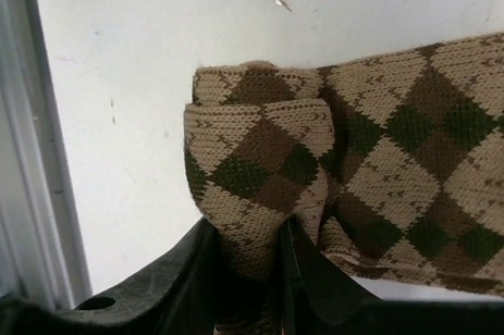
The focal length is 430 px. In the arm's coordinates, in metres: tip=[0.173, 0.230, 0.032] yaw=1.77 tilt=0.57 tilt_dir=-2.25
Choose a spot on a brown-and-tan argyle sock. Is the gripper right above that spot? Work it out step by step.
Brown-and-tan argyle sock: pixel (442, 163)
Going straight down, the gripper lands at: (275, 192)
Error right in the image ≈ 0.058 m
Error up in the image ≈ 0.028 m
Image right, in the arm's axes = (cos(yaw), sin(yaw)) = (cos(1.77), sin(1.77)) = (-0.198, 0.980)
Image up, in the arm's axes = (-sin(yaw), cos(yaw)) = (-0.980, -0.198)
Move = error right * image right + error up * image up = 0.058 * (-0.198, 0.980) + 0.028 * (-0.980, -0.198) = (-0.039, 0.051) m
Goal = tip + move = (0.173, 0.230) + (-0.039, 0.051) = (0.134, 0.281) m
Distance to move = sqrt((-0.039)^2 + 0.051^2) = 0.064 m
Lined up (within 0.02 m)? 0.064 >= 0.02, so no
